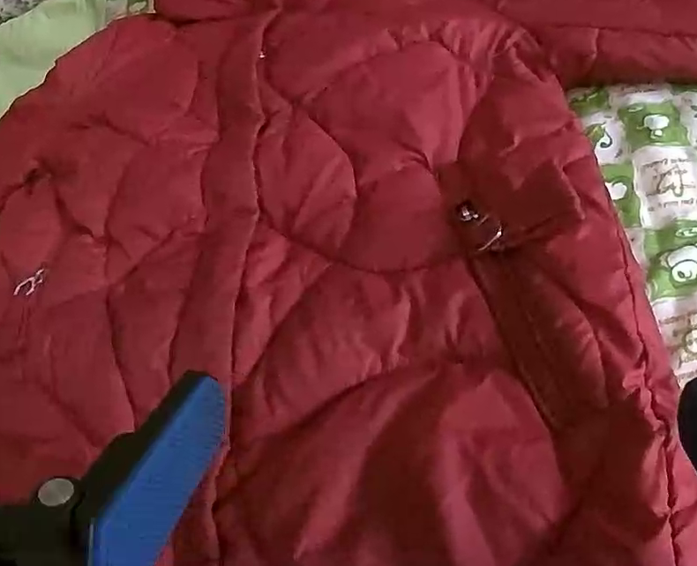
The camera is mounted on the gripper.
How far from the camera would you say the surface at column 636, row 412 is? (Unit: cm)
18.5 cm.
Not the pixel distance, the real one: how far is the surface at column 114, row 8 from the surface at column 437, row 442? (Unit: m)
0.639 m.
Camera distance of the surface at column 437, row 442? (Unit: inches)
8.3 in.
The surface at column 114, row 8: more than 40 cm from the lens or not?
Yes.
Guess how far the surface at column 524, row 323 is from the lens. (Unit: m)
0.236 m.
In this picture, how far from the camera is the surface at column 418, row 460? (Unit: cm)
20.9 cm.
